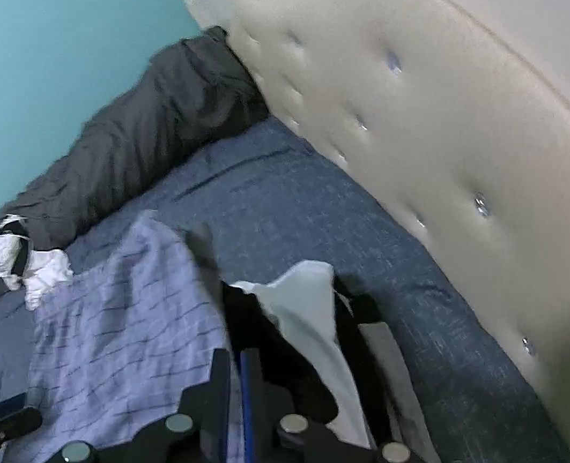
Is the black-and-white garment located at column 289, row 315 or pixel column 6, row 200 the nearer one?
black-and-white garment located at column 289, row 315
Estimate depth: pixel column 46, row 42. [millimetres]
725
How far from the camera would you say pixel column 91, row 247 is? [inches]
30.2
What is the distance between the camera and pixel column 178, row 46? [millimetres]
717
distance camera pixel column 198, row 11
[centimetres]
84.2
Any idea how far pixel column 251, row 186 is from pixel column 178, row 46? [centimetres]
44.1
